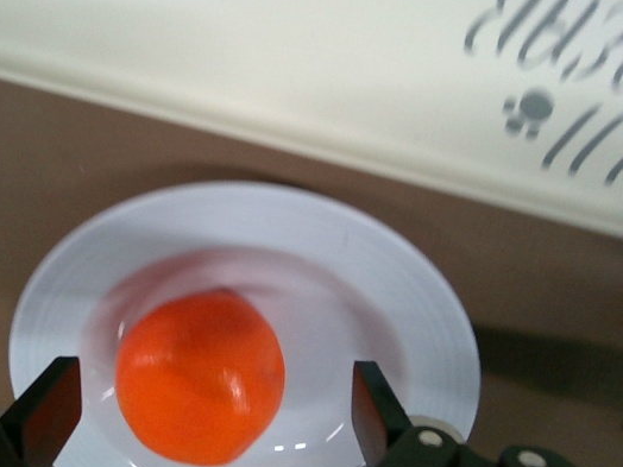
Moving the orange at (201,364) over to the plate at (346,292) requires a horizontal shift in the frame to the right.
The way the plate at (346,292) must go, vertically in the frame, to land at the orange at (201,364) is down.
